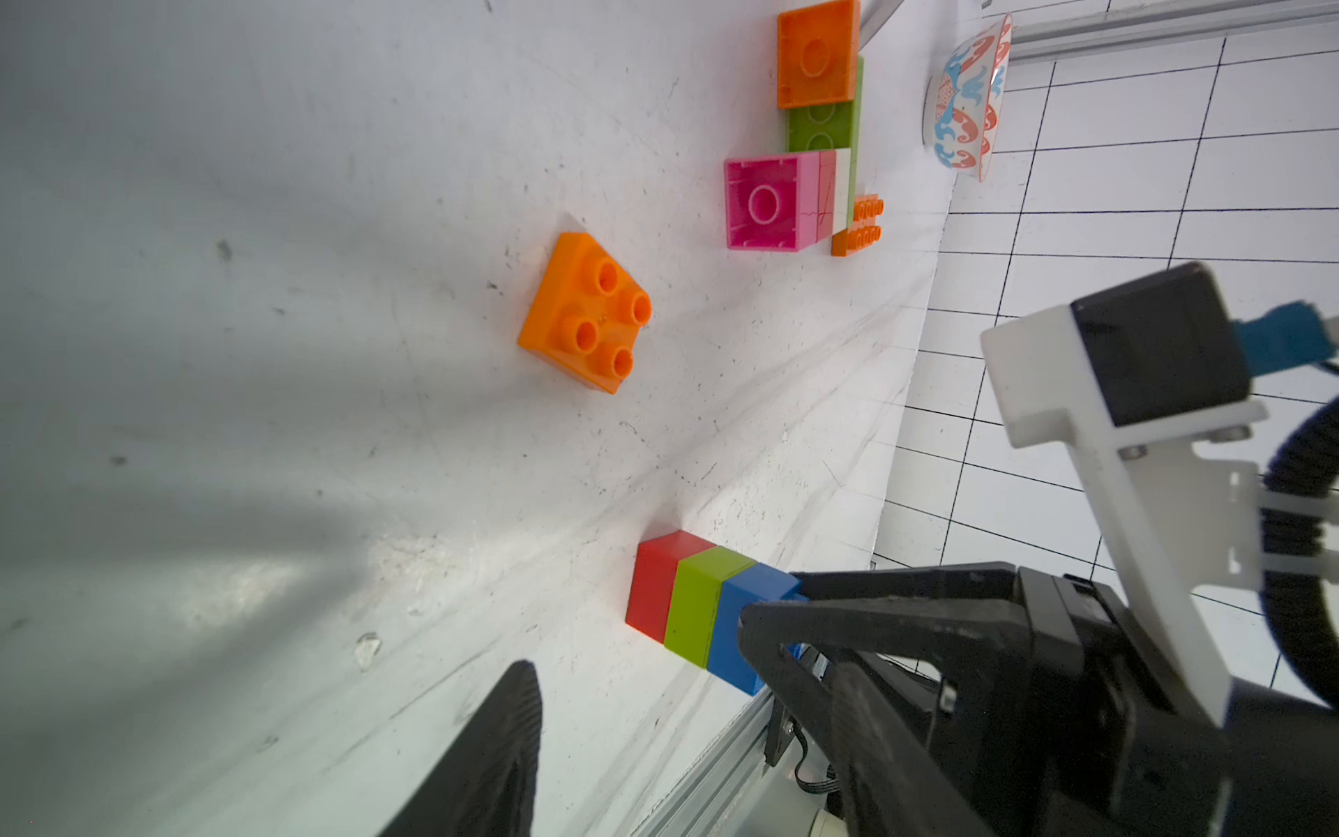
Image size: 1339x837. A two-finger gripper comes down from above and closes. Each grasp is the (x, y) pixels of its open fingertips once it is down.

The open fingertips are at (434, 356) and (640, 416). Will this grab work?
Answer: No

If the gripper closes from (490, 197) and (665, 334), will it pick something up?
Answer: Yes

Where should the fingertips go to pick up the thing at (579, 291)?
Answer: [[540, 408], [618, 225]]

